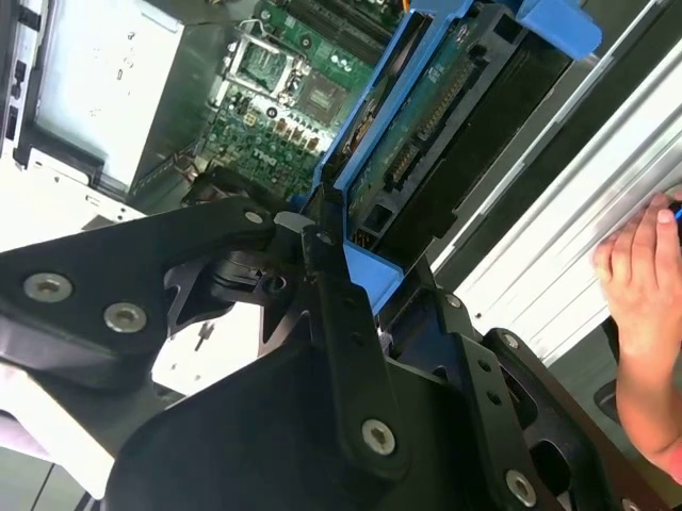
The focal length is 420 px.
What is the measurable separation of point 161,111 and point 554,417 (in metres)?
0.311

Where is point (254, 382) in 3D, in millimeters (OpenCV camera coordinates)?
(-14, 22, 70)

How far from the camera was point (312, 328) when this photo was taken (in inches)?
3.31

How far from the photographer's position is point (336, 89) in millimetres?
414

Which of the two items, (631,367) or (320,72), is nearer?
(320,72)

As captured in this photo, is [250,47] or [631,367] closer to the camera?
[250,47]

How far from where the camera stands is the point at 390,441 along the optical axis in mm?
63

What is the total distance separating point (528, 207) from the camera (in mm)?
292

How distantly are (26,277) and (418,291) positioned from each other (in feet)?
0.324

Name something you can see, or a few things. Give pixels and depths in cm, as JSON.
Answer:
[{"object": "ribbed aluminium desk", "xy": [574, 203], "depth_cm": 47.2}, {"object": "disk", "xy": [457, 127], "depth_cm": 11.1}]

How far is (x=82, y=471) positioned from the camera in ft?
0.200

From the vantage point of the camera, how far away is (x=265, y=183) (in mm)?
469

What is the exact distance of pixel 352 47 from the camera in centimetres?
38.9

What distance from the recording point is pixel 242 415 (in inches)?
2.53

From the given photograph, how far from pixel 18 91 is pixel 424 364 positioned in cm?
33.1

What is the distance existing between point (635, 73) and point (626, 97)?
1.3 centimetres

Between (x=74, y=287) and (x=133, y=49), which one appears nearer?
(x=74, y=287)

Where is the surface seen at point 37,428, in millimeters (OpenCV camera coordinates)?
(-46, 26, 63)
